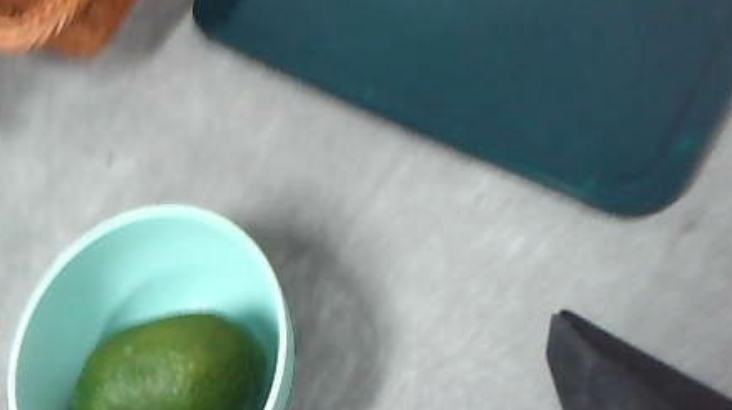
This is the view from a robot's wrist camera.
Operator: distance from fingertips to the dark teal tray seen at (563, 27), in inches?
Robot: roughly 10.9 inches
Operator: Find the left/right offset of the pale teal bowl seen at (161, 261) relative to the tips of the gripper. In inches, please.
Robot: Looks like 2.0 inches to the left.
Operator: distance camera the pale teal bowl
In inches, please.
Robot: Looks like 13.7 inches.
